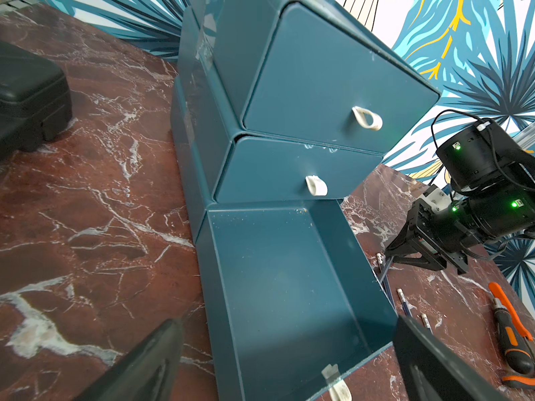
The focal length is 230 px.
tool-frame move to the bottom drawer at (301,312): right: 1.4 centimetres, then down: 13.7 centimetres, then forward: 11.4 centimetres
